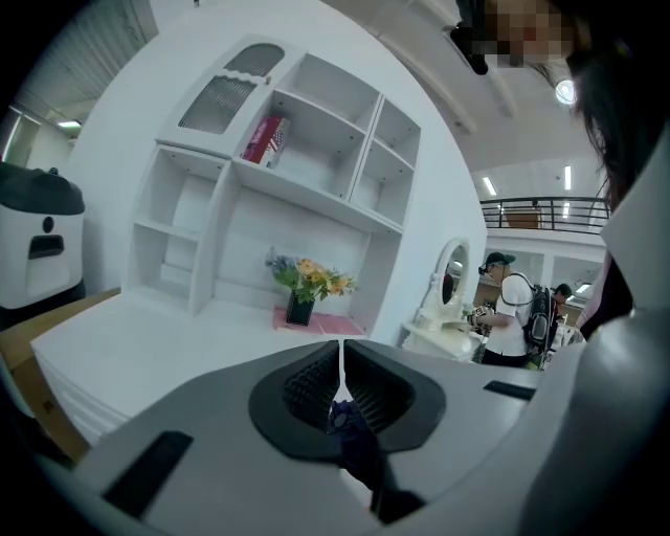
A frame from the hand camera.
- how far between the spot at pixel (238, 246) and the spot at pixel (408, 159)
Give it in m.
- 0.922 m
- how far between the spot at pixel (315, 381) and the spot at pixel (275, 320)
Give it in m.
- 0.561 m
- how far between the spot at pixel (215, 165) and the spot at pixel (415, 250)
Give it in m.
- 1.179 m
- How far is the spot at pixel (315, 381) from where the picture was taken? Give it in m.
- 0.076 m
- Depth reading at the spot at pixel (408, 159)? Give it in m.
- 0.685 m
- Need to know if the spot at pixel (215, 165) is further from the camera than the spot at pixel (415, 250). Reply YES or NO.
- NO
